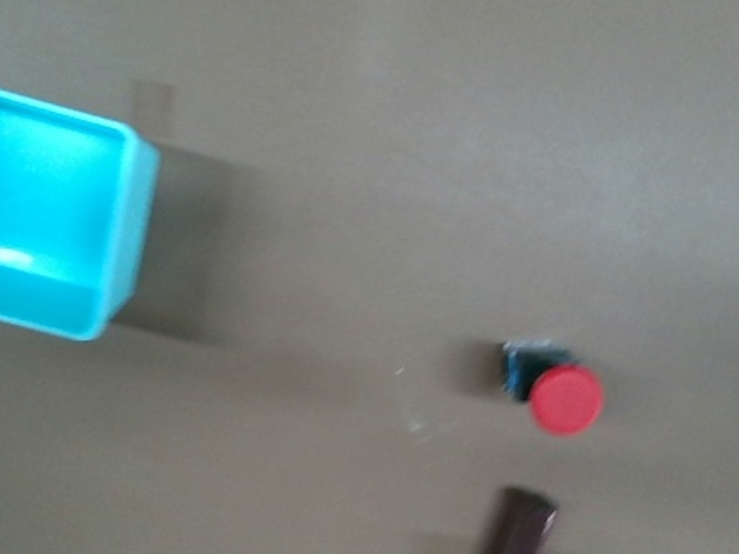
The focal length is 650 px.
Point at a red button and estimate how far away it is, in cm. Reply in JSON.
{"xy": [566, 396], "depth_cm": 35.8}
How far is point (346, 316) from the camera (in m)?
0.406
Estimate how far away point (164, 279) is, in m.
0.394
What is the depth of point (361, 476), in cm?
43.4
